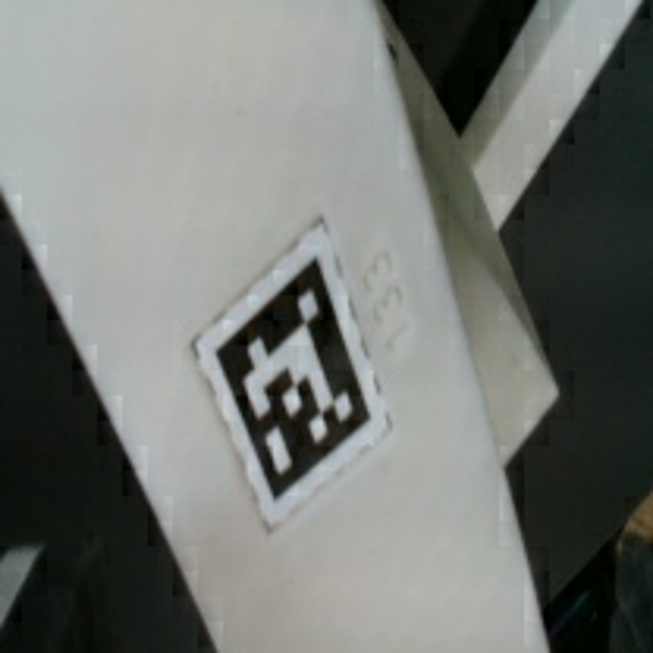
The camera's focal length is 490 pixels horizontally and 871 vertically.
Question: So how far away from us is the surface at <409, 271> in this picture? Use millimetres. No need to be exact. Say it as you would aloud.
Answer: Eighty-one millimetres

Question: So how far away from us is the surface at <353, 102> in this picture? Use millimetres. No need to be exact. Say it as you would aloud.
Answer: Seventy-five millimetres

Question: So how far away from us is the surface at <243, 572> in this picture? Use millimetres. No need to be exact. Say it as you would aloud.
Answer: Ninety-five millimetres

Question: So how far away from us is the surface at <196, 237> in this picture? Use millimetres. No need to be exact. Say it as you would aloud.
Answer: Eighty millimetres

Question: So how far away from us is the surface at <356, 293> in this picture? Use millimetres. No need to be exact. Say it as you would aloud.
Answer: Eighty-two millimetres

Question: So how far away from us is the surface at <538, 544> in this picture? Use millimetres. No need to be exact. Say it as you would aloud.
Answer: Two hundred ninety-nine millimetres

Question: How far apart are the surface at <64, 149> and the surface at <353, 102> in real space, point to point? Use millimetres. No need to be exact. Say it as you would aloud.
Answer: Forty-five millimetres

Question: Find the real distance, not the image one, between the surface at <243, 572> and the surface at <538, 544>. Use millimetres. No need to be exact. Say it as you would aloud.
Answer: Two hundred fifty-four millimetres

